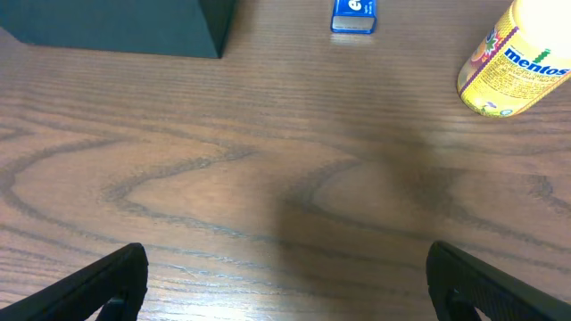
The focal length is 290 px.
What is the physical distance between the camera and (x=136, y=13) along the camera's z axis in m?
0.226

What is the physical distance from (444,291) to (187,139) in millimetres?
201

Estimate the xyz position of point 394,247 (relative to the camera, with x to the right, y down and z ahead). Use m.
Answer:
(0.075, 0.059, 0.194)

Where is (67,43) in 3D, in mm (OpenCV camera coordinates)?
(-202, -109, 268)

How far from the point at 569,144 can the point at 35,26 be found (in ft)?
1.473

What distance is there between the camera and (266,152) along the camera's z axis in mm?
225

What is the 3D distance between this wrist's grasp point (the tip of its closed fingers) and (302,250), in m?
0.105

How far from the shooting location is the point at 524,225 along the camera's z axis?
0.195 metres

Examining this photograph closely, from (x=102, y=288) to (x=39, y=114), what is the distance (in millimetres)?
249

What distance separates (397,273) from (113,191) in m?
0.211

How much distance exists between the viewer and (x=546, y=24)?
0.159 m

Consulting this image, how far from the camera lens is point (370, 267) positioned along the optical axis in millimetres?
189

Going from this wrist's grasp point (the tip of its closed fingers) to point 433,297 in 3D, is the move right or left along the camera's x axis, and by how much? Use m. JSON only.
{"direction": "right", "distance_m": 0.048}

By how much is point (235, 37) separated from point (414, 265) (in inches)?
9.50

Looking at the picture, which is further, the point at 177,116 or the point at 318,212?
the point at 177,116

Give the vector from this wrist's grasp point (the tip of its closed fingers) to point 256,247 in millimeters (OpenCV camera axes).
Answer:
(-18, 25, 103)

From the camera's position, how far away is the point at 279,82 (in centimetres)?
25.0

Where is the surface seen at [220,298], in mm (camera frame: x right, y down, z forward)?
(-40, 90, 187)

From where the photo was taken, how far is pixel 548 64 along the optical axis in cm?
17.0

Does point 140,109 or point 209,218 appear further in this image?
point 140,109

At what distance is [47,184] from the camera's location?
0.223 m

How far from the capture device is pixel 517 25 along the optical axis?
171 millimetres

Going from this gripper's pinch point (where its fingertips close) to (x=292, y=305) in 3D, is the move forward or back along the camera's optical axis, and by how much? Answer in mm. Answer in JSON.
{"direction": "forward", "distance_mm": 88}

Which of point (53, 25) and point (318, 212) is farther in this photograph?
point (53, 25)

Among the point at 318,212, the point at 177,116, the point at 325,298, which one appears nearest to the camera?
the point at 325,298

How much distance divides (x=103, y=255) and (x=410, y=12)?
331 mm

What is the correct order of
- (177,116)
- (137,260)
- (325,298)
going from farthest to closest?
1. (177,116)
2. (325,298)
3. (137,260)
